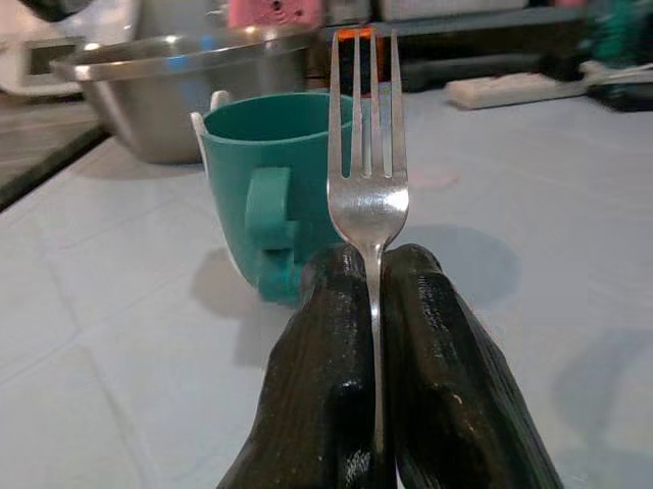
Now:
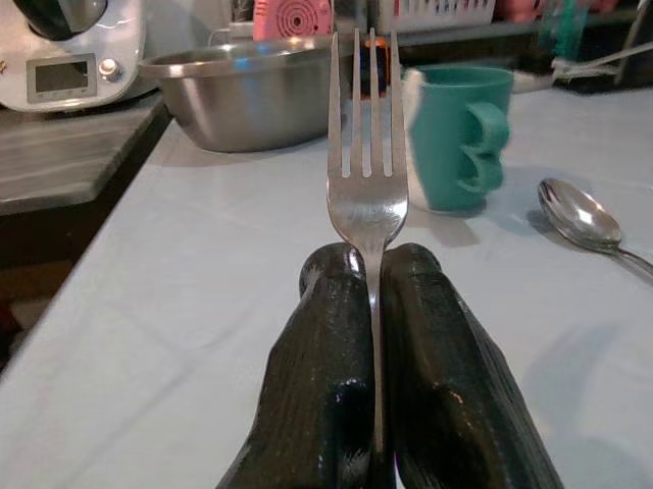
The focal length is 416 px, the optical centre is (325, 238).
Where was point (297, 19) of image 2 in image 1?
[276, 3]
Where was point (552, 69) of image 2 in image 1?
[581, 74]
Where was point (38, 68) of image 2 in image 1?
[33, 50]
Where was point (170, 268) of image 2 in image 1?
out of view
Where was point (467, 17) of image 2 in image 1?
[496, 0]
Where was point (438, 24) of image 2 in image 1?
[457, 9]
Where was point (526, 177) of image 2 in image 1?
hidden
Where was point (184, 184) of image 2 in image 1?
[68, 207]
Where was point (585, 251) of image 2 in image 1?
hidden
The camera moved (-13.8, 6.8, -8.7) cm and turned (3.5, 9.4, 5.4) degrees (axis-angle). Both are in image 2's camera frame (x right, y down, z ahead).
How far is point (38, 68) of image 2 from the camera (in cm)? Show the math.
Match in image 1: (33, 50)
Lens distortion: small
With the camera's turn undone = (33, 50) rotated by (-3.5, -9.4, -5.4) degrees = (-92, 90)
Disparity in x = -92 − 38 = -130 px
Pixels from centre = -92 − 325 = -417 px
Depth = (focal length × move right − pixels from centre × move ahead) ÷ disparity = (416 × (-13.8) − (-417) × (-8.7)) ÷ (-130) = (-5740.8 − 3627.9) ÷ (-130) = -9368.7 ÷ (-130) = 72.1 cm
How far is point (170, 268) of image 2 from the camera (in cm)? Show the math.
Match in image 1: out of view, so can't triangulate
Depth ≈ 27.0 cm
